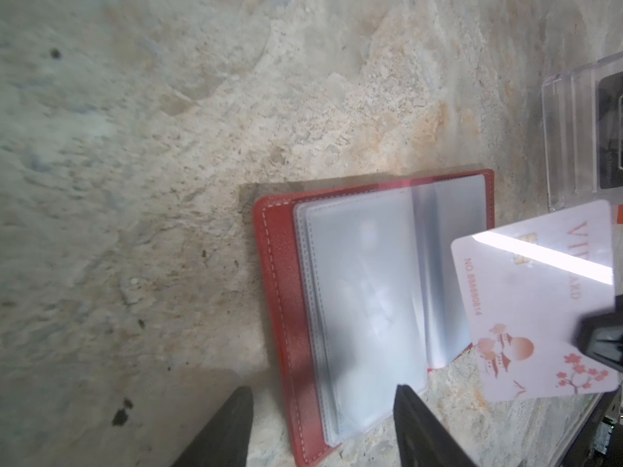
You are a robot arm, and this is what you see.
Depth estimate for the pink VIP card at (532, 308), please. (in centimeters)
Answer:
11.7
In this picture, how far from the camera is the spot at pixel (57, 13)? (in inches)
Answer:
2.8
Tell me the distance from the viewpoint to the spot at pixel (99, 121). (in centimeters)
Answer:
7.6
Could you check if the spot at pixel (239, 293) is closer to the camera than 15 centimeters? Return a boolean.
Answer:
true
